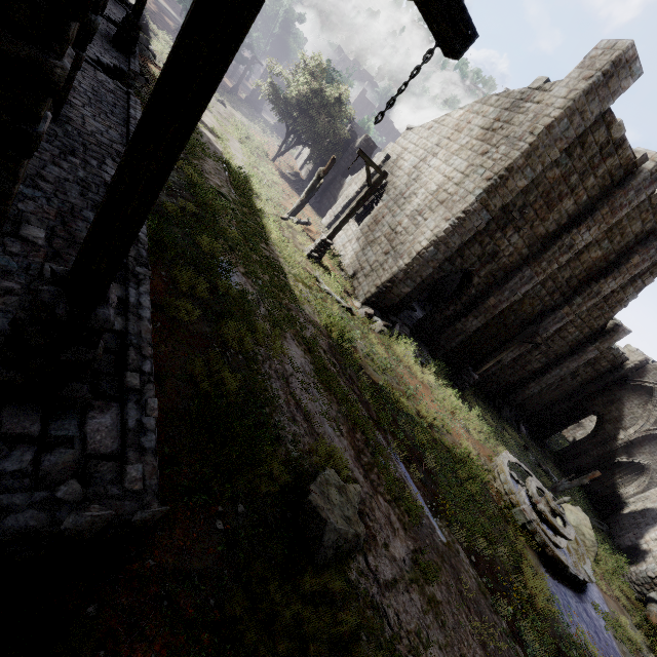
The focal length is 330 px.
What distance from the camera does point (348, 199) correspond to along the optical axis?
2150 centimetres

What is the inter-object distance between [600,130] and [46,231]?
17111mm

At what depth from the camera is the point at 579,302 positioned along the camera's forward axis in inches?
685

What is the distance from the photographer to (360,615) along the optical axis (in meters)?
4.65

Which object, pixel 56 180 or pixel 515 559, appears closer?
pixel 56 180

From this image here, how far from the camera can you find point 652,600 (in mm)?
14148

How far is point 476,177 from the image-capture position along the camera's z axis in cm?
1318

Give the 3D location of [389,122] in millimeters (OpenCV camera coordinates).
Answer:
(14852, -50047, 79875)

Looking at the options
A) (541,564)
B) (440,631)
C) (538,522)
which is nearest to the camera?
(440,631)

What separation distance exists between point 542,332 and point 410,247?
10.2m

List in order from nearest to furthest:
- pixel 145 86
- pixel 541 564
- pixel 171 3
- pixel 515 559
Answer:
pixel 515 559 < pixel 541 564 < pixel 145 86 < pixel 171 3

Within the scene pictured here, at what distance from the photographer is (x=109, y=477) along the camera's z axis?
3.16 metres

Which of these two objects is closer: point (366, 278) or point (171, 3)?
point (366, 278)

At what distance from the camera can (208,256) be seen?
29.3ft

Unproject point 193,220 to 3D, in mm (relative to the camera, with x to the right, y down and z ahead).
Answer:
(-3971, -3186, 9664)

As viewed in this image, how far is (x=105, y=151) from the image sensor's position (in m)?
7.21

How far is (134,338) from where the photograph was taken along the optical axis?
4.37 metres

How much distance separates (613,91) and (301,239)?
12.3m

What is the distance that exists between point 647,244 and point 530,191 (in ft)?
25.1

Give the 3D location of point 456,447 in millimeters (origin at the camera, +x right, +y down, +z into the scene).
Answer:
(4246, 3939, 10914)

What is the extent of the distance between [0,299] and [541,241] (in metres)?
17.9

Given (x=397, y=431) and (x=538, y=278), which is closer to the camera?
(x=397, y=431)

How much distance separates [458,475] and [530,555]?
257cm
